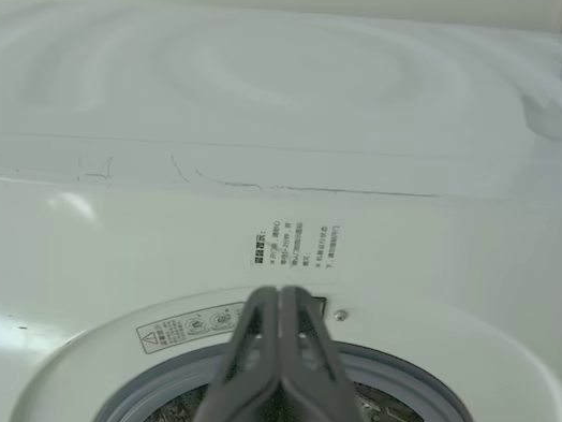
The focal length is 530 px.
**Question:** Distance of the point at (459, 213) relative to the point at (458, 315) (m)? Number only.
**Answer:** 0.077

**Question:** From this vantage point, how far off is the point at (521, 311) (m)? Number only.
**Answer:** 0.338

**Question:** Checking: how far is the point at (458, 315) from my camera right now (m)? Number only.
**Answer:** 0.339

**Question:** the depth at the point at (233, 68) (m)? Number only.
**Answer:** 0.480

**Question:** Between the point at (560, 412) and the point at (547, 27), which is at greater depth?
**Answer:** point at (547, 27)

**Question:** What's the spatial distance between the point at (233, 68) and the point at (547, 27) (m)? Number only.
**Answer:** 0.601

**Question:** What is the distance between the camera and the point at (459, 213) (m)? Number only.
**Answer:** 0.301

